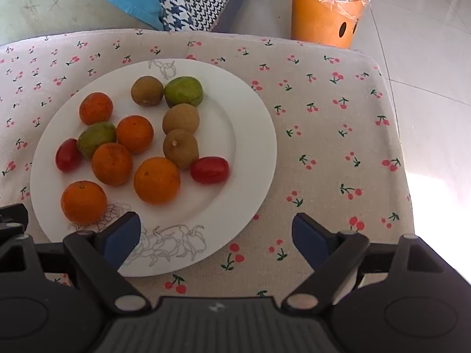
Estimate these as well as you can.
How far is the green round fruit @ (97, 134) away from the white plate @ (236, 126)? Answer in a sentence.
The distance is about 11.1 centimetres.
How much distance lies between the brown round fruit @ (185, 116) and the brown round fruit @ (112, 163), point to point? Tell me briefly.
Close to 6.5 centimetres.
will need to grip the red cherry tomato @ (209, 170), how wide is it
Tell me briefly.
Maybe 1.9 centimetres.
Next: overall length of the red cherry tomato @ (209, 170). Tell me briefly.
2.8 centimetres.
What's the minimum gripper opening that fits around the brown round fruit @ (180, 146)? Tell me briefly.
Close to 2.7 centimetres.
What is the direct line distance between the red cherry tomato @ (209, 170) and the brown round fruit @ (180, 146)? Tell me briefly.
About 2.6 centimetres, straight-line.
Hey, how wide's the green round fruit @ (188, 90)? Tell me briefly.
2.3 centimetres, roughly.
